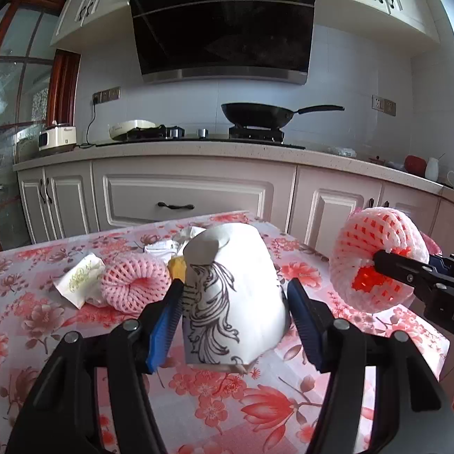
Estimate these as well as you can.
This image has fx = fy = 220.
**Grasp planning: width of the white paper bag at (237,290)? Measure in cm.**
about 4.8 centimeters

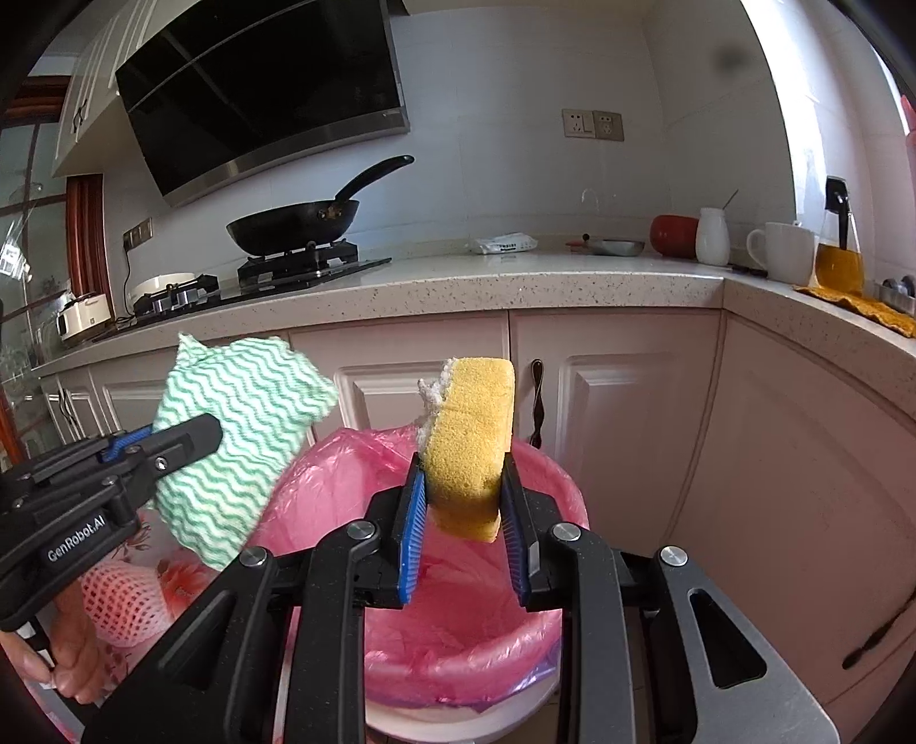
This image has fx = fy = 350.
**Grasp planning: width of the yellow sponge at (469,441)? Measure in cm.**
about 3.2 centimeters

